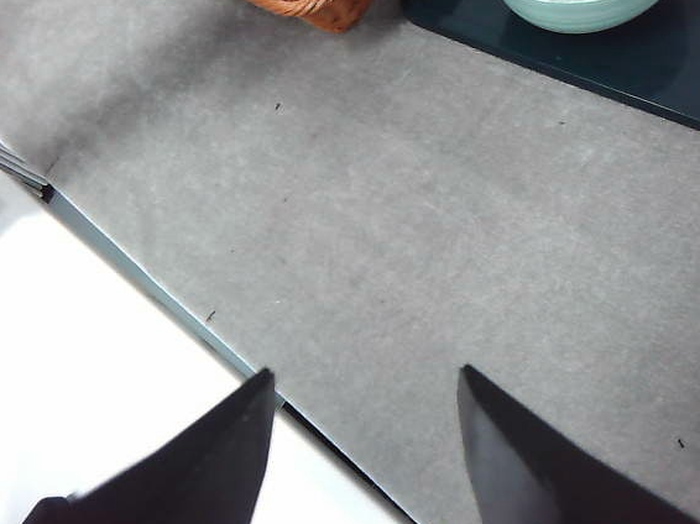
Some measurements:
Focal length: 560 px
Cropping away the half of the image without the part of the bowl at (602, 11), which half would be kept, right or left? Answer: Right
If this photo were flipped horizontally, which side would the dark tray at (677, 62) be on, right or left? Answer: Left
